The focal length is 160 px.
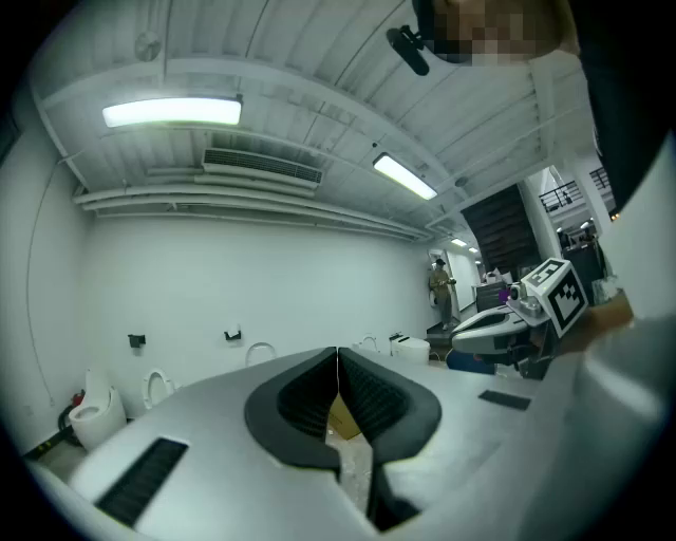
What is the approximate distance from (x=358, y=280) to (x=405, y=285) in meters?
1.28

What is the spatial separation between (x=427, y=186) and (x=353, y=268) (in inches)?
65.94

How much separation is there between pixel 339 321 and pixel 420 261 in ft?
9.46

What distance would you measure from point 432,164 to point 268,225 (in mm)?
2357

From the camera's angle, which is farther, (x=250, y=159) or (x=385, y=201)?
(x=385, y=201)

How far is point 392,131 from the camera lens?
1.24 meters

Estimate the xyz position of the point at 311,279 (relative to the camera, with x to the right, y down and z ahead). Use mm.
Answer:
(-377, 121, 2234)

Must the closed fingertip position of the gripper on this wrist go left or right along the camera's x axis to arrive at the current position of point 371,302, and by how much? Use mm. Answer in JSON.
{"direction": "right", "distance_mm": 570}

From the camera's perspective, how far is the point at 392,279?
3128mm

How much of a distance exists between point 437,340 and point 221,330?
384.2 centimetres

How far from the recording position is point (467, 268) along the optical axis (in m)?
5.36

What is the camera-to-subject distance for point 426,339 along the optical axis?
317.3 cm

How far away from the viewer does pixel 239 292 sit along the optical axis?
67.72 inches

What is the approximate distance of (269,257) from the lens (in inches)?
79.39

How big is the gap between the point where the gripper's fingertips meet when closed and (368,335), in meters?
2.33

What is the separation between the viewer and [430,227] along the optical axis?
10.763 ft

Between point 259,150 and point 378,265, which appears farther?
point 378,265

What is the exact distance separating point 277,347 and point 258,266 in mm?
1031

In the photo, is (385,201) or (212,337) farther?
(385,201)

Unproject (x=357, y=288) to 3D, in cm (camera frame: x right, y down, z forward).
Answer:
(32.7, 29.8, 260.8)

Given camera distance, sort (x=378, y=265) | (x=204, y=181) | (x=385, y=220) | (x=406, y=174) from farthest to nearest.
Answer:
(x=378, y=265) > (x=385, y=220) > (x=406, y=174) > (x=204, y=181)

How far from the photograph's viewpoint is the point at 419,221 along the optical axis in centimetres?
361.2

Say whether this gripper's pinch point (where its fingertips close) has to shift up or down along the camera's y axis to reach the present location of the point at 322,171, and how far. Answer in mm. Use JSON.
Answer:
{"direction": "up", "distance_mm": 1239}

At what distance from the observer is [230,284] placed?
1691mm

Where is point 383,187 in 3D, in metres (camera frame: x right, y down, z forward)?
(0.748, -1.354, 2.362)

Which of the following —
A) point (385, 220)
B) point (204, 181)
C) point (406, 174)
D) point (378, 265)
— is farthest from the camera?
point (378, 265)

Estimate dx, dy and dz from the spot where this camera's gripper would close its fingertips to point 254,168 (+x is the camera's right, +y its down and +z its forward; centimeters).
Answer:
(-87.4, -111.7, 126.9)
